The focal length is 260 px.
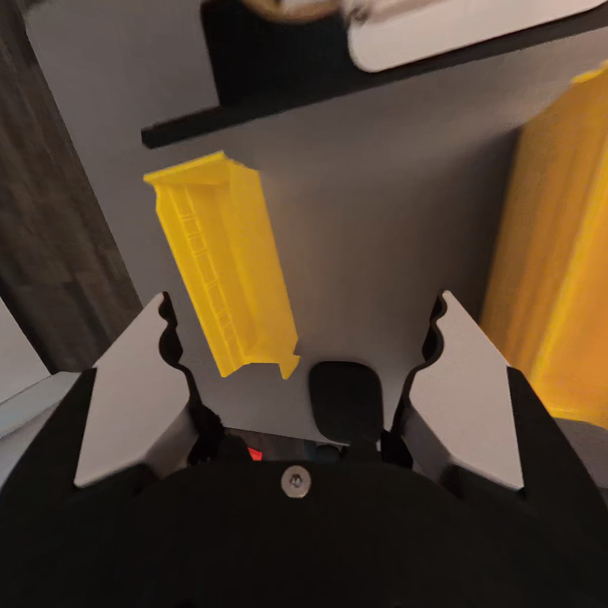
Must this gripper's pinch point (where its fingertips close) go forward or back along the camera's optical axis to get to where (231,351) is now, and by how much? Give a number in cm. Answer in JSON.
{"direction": "forward", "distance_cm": 24.6}

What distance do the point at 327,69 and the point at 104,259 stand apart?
66.94 inches

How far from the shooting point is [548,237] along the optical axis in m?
0.195

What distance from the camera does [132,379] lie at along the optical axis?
0.076 meters

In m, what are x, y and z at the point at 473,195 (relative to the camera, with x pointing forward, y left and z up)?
(0.291, -0.194, 0.124)

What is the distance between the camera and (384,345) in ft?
1.311

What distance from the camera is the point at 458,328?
0.313 ft

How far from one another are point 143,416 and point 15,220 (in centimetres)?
235.6

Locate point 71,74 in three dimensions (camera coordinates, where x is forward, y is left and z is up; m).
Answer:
(0.360, 0.328, 0.324)

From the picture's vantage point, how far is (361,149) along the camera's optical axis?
0.303 metres

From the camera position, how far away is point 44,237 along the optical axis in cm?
155.8

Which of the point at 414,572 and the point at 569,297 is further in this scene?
the point at 569,297

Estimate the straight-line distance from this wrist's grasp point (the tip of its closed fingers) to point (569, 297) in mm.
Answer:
186

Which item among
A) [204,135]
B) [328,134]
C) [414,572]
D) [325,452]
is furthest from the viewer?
[325,452]

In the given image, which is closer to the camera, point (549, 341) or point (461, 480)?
point (461, 480)

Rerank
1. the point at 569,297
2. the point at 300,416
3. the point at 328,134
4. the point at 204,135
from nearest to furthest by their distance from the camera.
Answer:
the point at 569,297
the point at 328,134
the point at 204,135
the point at 300,416

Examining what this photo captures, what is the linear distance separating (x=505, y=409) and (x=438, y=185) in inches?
11.86

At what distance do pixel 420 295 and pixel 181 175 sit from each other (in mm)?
334

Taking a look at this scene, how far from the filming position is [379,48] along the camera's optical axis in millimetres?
260

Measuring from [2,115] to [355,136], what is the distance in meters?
2.001

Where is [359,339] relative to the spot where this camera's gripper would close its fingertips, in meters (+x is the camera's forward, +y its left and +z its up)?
(0.256, -0.089, -0.072)

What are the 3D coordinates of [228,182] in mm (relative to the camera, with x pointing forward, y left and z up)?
(358, 105, 170)

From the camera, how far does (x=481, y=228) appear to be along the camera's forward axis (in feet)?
0.991

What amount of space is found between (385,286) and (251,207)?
0.682ft

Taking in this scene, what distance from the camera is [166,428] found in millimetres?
63

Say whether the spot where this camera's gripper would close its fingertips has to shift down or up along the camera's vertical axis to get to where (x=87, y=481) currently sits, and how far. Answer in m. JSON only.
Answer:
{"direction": "down", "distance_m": 0.052}
